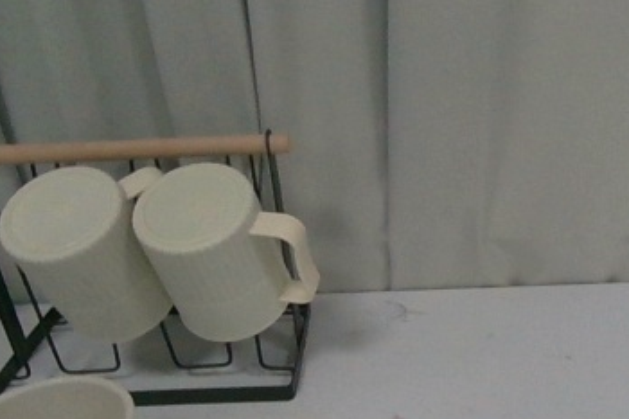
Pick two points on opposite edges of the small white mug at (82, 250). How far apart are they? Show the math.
Physical size ≈ 11.0 cm
Edges: (77, 168), (89, 335)
Size in pixels = sqrt((89 - 77)^2 + (335 - 168)^2) = 167 px
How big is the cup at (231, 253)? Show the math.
Physical size ≈ 11.6 cm
Edges: (185, 168), (270, 324)
Size in pixels = sqrt((270 - 185)^2 + (324 - 168)^2) = 178 px
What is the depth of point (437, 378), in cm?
53.7
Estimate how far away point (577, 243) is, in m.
0.621
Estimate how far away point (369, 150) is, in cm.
55.8
